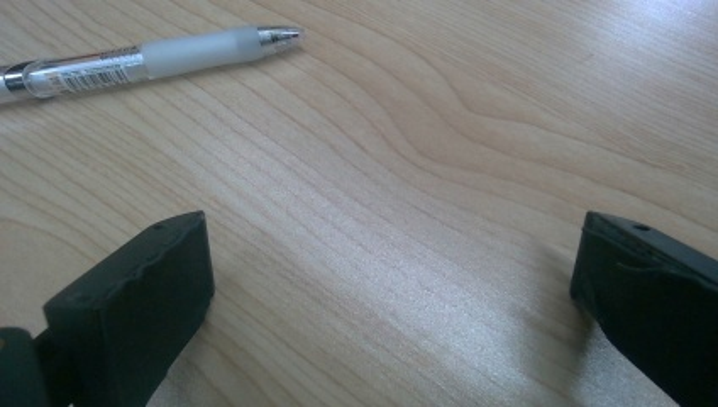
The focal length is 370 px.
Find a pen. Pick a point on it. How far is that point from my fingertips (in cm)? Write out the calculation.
Where the fingertips would meet: at (387, 224), depth ≈ 11.2 cm
Pen: at (43, 78), depth ≈ 11.8 cm
Forward = object depth - fingertip depth = 11.8 - 11.2 = 0.6 cm
Right of the fingertips ≈ -11.1 cm
Down from the fingertips ≈ -4.7 cm
Distance = √(forward² + right² + down²) = √(0.6² + (-11.1)² + (-4.7)²) = 12.1 cm
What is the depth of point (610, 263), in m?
0.07
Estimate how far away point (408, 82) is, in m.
0.13
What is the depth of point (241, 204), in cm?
10.8
